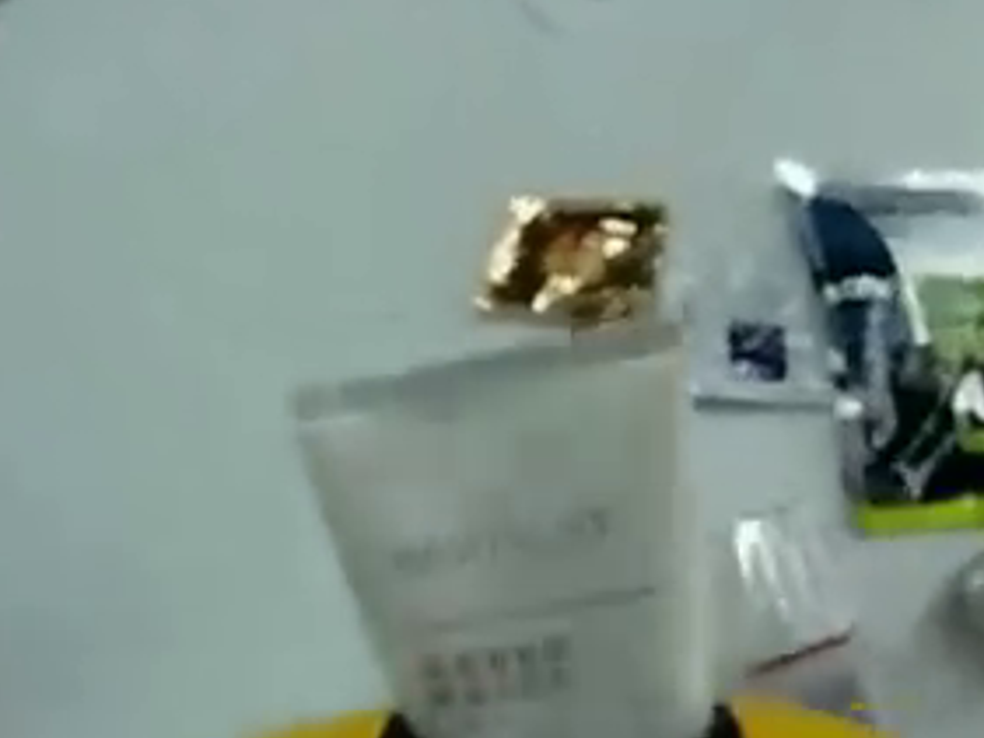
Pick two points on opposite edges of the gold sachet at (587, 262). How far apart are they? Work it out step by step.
Real size ≈ 6.7 cm
Edge pixels: (490, 259), (661, 266)
Apparent size = √((661 - 490)² + (266 - 259)²) = 171 px
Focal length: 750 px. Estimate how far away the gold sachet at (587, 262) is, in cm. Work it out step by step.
Distance = focal length · real size / apparent size = 750 · 6.7 / 171 = 29.4 cm
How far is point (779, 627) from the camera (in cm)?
17.7
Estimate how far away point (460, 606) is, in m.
0.101
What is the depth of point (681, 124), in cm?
32.9
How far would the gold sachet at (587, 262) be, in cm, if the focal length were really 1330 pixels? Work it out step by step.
Distance = focal length · real size / apparent size = 1330 · 6.7 / 171 = 52.1 cm
